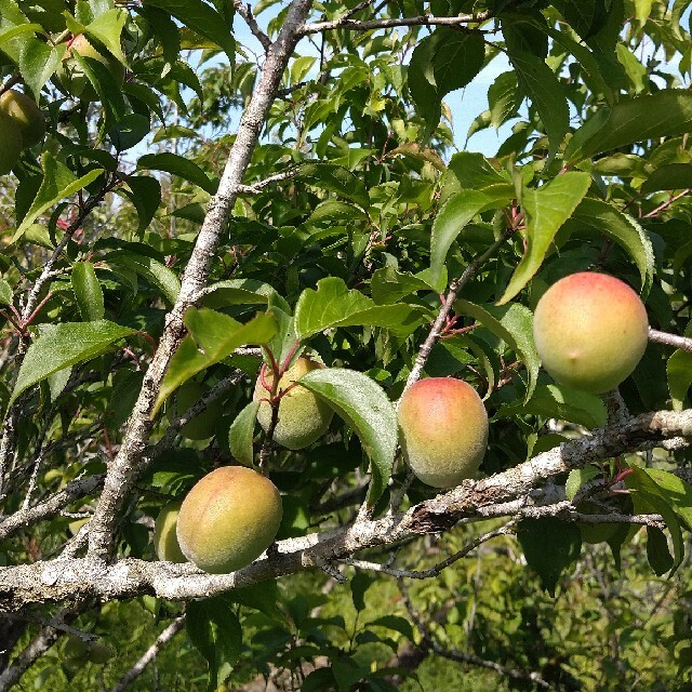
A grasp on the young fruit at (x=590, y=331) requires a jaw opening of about 4 centimeters.
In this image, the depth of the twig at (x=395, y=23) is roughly 52 centimeters.
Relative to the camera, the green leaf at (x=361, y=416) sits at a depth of 43 centimeters.
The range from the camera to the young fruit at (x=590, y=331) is 40 centimeters.
